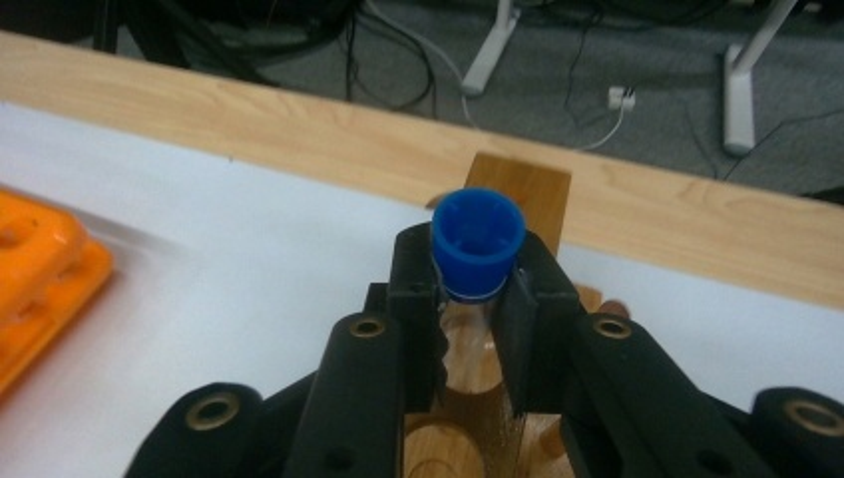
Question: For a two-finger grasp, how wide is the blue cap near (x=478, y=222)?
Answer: I'd say 17 millimetres.

